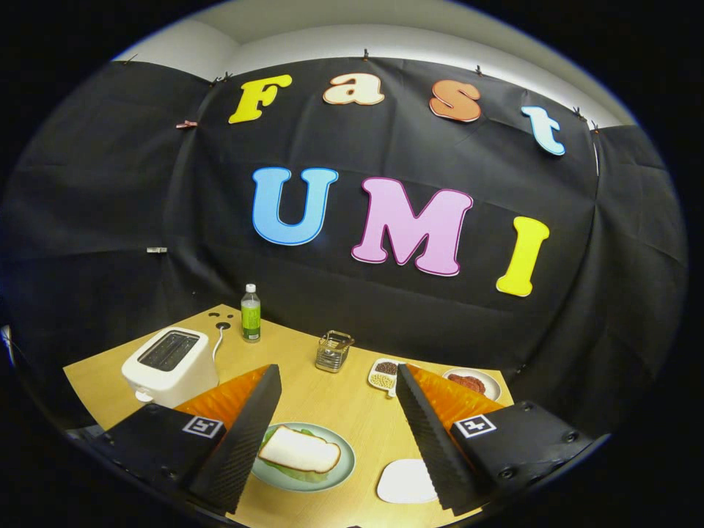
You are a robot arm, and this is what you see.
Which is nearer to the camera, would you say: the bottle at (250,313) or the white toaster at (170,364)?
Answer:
That's the white toaster.
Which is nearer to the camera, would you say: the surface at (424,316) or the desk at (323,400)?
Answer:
That's the desk at (323,400).
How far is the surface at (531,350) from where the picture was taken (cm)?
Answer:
It's roughly 66.8 cm from the lens.
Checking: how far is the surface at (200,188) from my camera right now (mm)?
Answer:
It's 871 mm away.
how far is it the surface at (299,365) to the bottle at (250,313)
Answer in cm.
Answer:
Estimated: 23.0 cm.
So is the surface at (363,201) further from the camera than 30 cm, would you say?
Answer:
Yes
